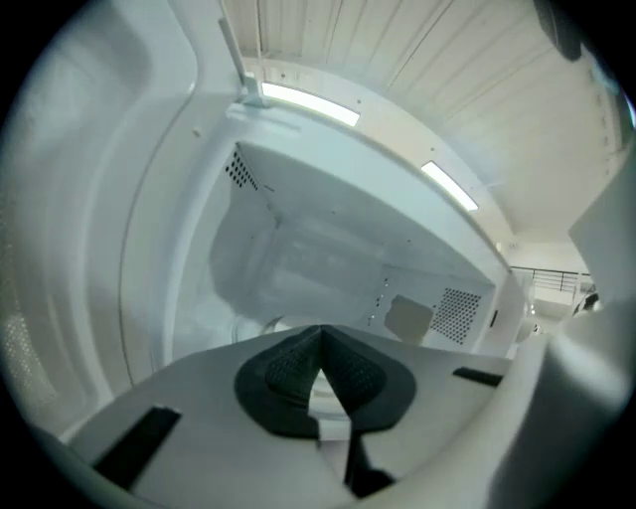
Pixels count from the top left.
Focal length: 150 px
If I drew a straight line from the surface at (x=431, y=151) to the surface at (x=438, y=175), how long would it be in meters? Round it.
0.4 m
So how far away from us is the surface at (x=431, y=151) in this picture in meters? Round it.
1.4 m
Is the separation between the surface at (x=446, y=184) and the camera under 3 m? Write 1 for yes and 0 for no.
1
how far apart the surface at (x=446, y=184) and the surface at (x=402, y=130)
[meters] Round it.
0.8 m
